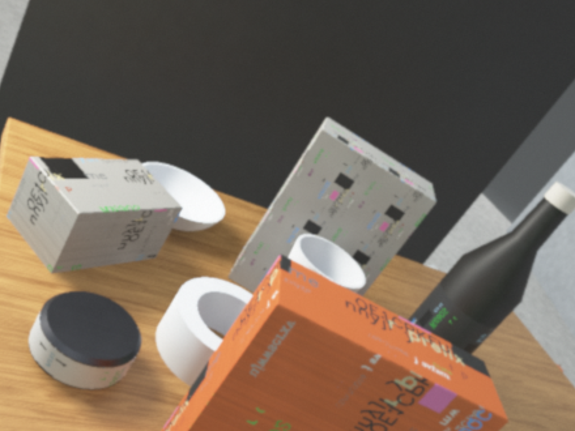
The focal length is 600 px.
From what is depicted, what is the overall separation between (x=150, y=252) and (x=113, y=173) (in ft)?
0.32

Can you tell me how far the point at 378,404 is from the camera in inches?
14.79

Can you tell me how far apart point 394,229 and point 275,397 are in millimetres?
333

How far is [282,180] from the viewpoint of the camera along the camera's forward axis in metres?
1.19

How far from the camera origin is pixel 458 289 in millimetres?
617

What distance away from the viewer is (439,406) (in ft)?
1.23

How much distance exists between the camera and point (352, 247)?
68.2 centimetres

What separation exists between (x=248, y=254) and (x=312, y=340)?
355 millimetres

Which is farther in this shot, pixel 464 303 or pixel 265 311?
pixel 464 303

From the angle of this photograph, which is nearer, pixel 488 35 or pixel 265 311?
pixel 265 311

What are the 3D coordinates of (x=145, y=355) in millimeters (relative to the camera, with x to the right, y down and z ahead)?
(-129, 127, 539)

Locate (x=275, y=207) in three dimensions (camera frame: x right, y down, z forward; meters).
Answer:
(-0.014, -0.009, 0.678)

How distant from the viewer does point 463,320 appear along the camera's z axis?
0.61 metres

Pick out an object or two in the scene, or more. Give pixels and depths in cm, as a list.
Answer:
- box (339,207): 66.7 cm
- can (84,340): 46.6 cm

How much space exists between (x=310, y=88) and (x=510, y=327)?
0.57m

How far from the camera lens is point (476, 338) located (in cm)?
62.3

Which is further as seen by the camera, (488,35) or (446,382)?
(488,35)

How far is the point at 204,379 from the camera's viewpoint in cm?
42.2
